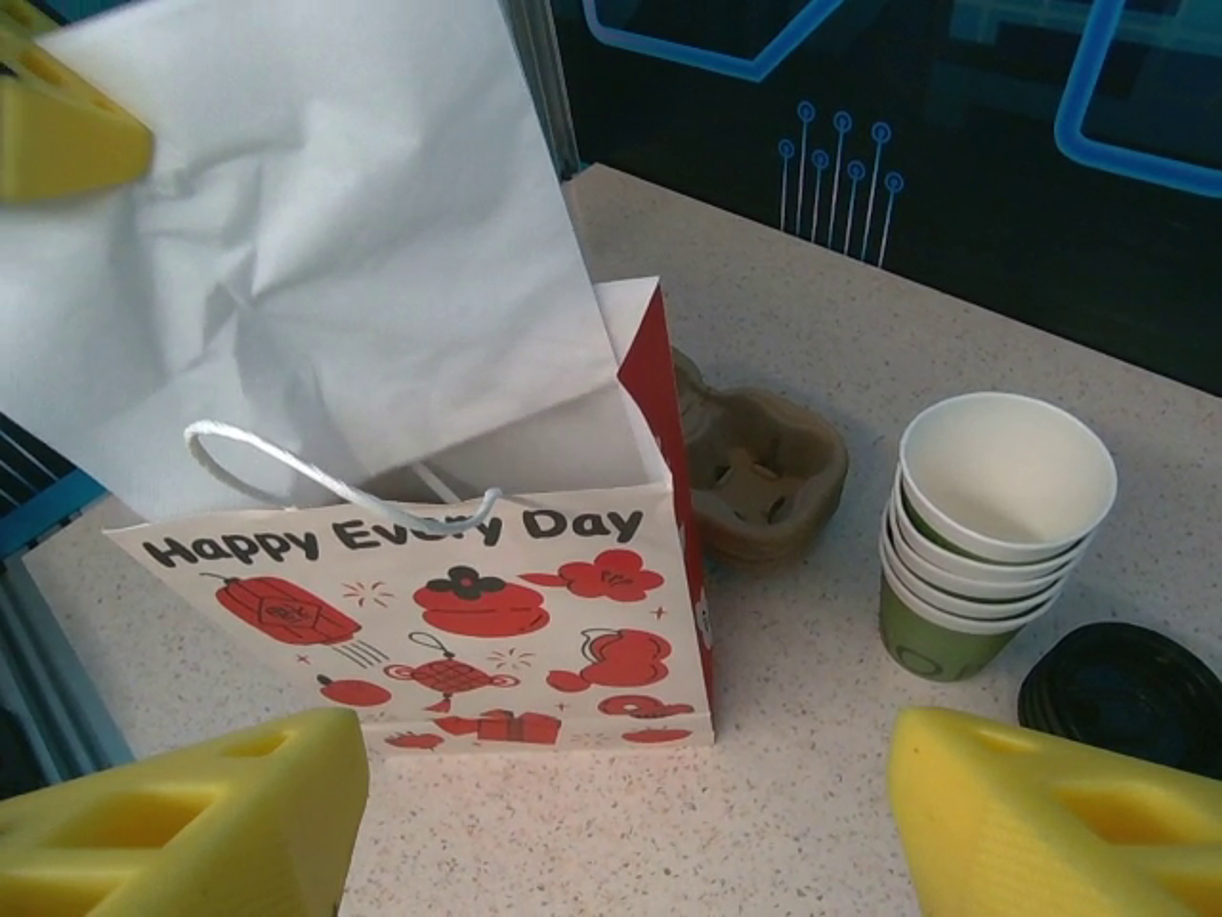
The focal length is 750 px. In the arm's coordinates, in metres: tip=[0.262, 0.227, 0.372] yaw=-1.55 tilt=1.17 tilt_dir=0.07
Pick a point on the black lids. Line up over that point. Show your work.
Black lids: pixel (1125, 700)
Going straight down, the gripper lands: below the picture
Offset right in the picture ≈ 0.228 m
Offset up in the picture ≈ 0.124 m
Picture right, in the arm's axes = (cos(yaw), sin(yaw)) = (cos(-1.55), sin(-1.55)) = (0.021, -1.000)
Picture up, in the arm's axes = (-sin(yaw), cos(yaw)) = (1.000, 0.021)
Move = offset right × picture right + offset up × picture up = 0.228 × (0.021, -1.000) + 0.124 × (1.000, 0.021) = (0.129, -0.225) m
Target = tip + move = (0.262, 0.227) + (0.129, -0.225) = (0.391, 0.002) m
Length of the move = √(0.129² + (-0.225)²) = 0.259 m
Lined up before moving (within 0.02 m)? 0.259 ≥ 0.02, so no
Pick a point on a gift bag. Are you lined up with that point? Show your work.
Gift bag: pixel (442, 595)
Going straight down, the gripper lands: below the picture
Offset right in the picture ≈ -0.094 m
Offset up in the picture ≈ 0.125 m
Picture right, in the arm's axes = (cos(yaw), sin(yaw)) = (cos(-1.55), sin(-1.55)) = (0.021, -1.000)
Picture up, in the arm's axes = (-sin(yaw), cos(yaw)) = (1.000, 0.021)
Move = offset right × picture right + offset up × picture up = -0.094 × (0.021, -1.000) + 0.125 × (1.000, 0.021) = (0.123, 0.097) m
Target = tip + move = (0.262, 0.227) + (0.123, 0.097) = (0.385, 0.324) m
Length of the move = √(0.123² + 0.097²) = 0.157 m
Lined up (within 0.02 m)? 0.157 ≥ 0.02, so no
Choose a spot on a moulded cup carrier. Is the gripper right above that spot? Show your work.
Moulded cup carrier: pixel (766, 469)
Going straight down, the gripper lands: below the picture
Offset right in the picture ≈ 0.062 m
Offset up in the picture ≈ 0.293 m
Picture right, in the arm's axes = (cos(yaw), sin(yaw)) = (cos(-1.55), sin(-1.55)) = (0.021, -1.000)
Picture up, in the arm's axes = (-sin(yaw), cos(yaw)) = (1.000, 0.021)
Move = offset right × picture right + offset up × picture up = 0.062 × (0.021, -1.000) + 0.293 × (1.000, 0.021) = (0.294, -0.056) m
Target = tip + move = (0.262, 0.227) + (0.294, -0.056) = (0.556, 0.171) m
Length of the move = √(0.294² + (-0.056)²) = 0.299 m
Lined up (within 0.02 m)? 0.299 ≥ 0.02, so no
